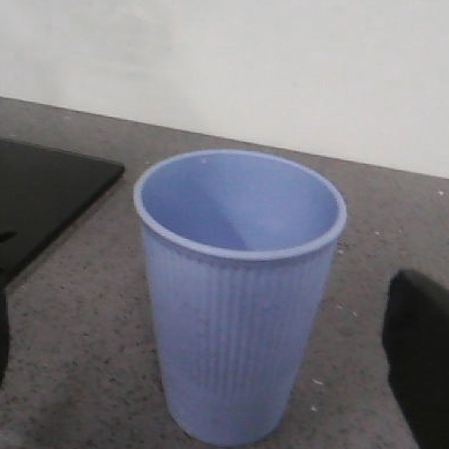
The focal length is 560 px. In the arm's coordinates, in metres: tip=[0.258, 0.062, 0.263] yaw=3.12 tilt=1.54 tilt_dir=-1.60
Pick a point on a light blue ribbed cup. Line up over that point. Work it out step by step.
Light blue ribbed cup: at (241, 226)
Spot straight below the gripper: below the picture
Gap right in the picture ≈ 0.019 m
Gap up in the picture ≈ 0.133 m
Picture right, in the arm's axes = (cos(yaw), sin(yaw)) = (cos(3.12), sin(3.12)) = (-1.000, 0.022)
Picture up, in the arm's axes = (-sin(yaw), cos(yaw)) = (-0.022, -1.000)
Move = gap right · picture right + gap up · picture up = 0.019 · (-1.000, 0.022) + 0.133 · (-0.022, -1.000) = (-0.022, -0.133) m
Goal = tip + move = (0.258, 0.062) + (-0.022, -0.133) = (0.236, -0.071) m
Length of the move = √((-0.022)² + (-0.133)²) = 0.135 m
Lined up before the move (within 0.02 m)? 0.135 ≥ 0.02, so no
